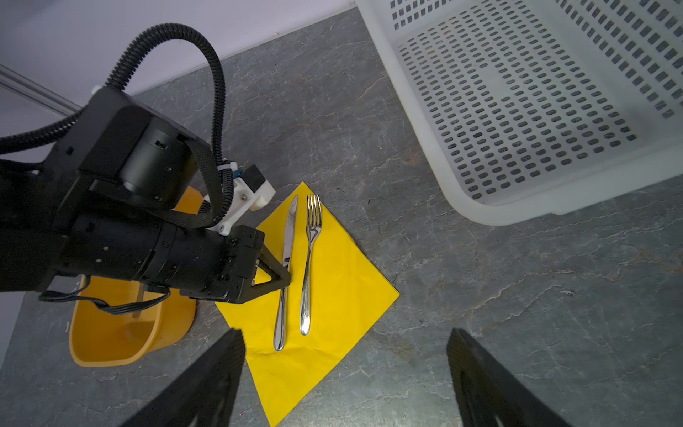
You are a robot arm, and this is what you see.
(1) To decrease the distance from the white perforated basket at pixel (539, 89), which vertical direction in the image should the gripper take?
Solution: Up.
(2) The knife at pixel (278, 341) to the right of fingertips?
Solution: No.
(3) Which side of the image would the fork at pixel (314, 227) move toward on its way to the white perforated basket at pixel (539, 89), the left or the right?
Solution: Right.
